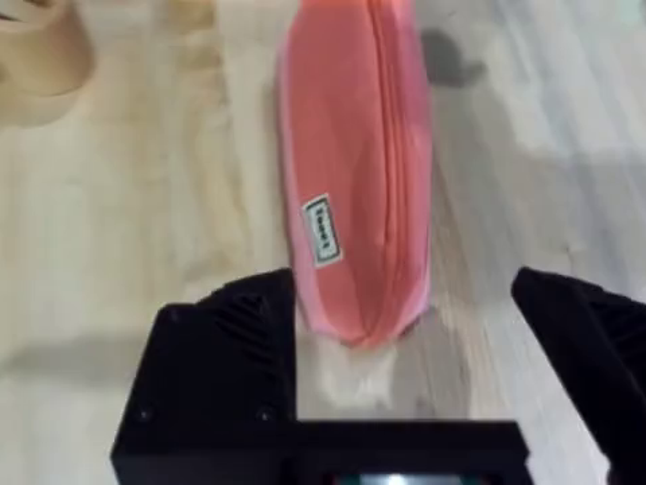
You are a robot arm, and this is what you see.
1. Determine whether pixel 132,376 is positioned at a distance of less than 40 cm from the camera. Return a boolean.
True
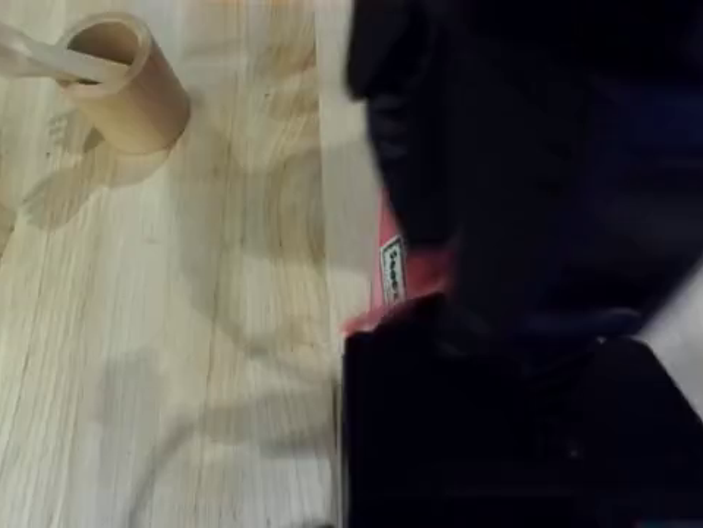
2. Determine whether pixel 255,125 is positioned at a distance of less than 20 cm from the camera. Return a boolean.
False
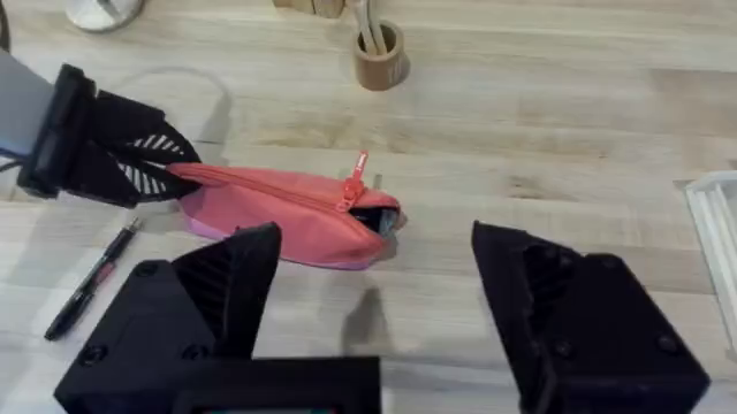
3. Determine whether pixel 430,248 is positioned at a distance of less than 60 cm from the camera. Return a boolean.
True
